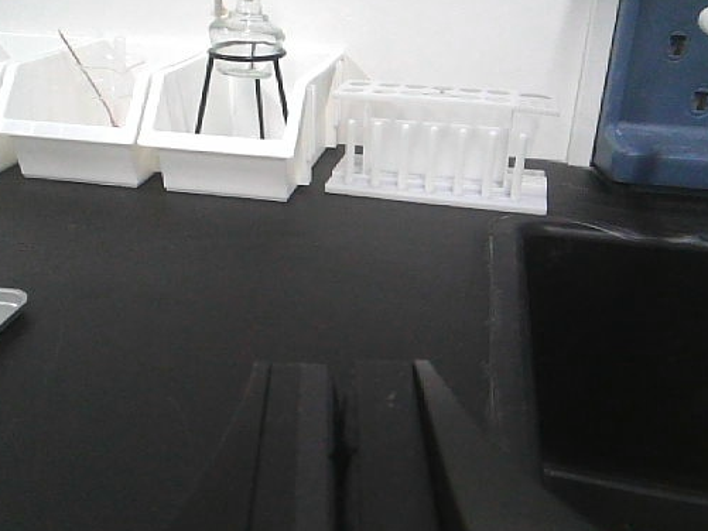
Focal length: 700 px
Going straight from the black sink seen at <659, 353> to the spot at <352, 350> covers 347 millimeters.
The camera sees the black sink seen at <659, 353> at a depth of 661 millimeters.
The direct distance between the spot at <60, 28> and the spot at <120, 273> works out to 495 millimeters.
Relative to the camera, the spot at <283, 345> sits at a depth of 465 millimeters.
Of the two, the spot at <60, 28> and the spot at <149, 383>, the one nearest the camera is the spot at <149, 383>.
Taking depth into account, the spot at <95, 428> and the spot at <171, 314> are 121 millimeters apart.
Along the camera's viewing axis, the spot at <352, 350> is 462 millimeters out.
As for the spot at <95, 428> and the spot at <171, 314>, the farther away is the spot at <171, 314>.
